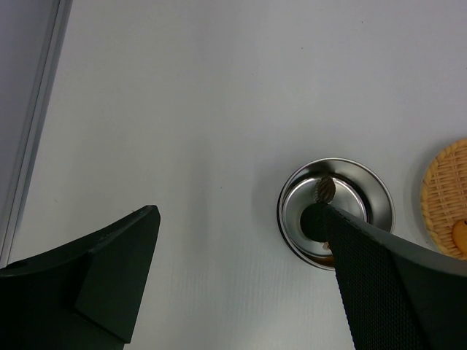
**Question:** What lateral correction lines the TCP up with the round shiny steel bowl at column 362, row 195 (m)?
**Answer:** right 0.148

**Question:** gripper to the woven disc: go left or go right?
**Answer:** right

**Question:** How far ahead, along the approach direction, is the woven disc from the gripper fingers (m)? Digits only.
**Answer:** 0.132

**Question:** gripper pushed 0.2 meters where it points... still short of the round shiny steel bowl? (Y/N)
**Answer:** N.

